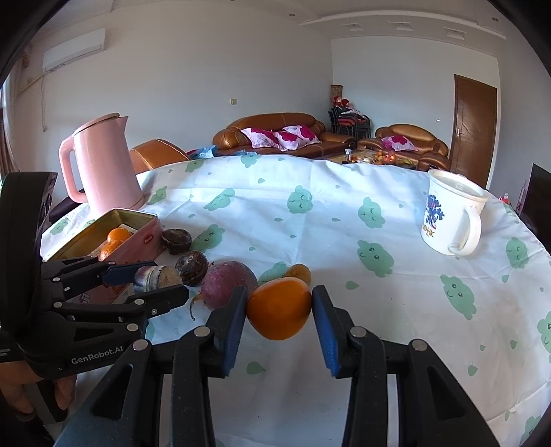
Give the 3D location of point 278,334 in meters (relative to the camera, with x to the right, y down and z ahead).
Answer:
(0.000, 0.053, 0.107)

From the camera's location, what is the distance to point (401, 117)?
2.991 m

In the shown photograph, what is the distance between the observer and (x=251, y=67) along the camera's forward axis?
2381 mm

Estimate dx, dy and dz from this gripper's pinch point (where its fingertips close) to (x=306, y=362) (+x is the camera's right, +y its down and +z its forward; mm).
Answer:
(20, 58, 9)

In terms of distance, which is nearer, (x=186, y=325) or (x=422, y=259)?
(x=186, y=325)

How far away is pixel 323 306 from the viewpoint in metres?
0.095

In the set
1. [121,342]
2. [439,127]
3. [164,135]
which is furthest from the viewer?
[439,127]

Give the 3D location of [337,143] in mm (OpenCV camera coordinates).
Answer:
(920, -1455, 2967)

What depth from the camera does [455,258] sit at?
0.701 ft

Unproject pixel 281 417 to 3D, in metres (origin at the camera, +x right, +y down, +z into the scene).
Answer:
(0.003, 0.120, 0.102)

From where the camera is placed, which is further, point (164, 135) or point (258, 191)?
point (164, 135)

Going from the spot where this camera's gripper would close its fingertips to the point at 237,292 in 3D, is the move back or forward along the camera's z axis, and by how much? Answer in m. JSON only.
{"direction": "back", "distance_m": 0.021}

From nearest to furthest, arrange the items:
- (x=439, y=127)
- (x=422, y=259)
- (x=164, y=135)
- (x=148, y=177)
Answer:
(x=422, y=259)
(x=148, y=177)
(x=164, y=135)
(x=439, y=127)

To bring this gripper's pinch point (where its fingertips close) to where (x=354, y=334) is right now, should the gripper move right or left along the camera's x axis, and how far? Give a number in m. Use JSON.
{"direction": "right", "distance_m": 0.028}

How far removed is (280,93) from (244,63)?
33.19 inches

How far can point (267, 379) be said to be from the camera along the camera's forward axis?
0.128m

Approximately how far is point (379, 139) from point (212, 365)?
3757 mm

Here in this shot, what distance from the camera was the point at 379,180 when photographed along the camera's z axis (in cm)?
32.9

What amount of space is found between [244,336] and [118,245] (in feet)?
0.654

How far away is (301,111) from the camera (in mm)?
3326

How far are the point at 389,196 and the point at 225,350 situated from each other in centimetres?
34.2

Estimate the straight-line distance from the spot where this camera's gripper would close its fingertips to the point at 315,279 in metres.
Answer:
0.090

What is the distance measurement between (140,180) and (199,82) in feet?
8.166

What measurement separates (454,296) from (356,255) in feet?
0.432

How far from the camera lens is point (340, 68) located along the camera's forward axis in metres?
3.275

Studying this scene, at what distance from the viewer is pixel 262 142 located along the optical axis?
7.467 ft
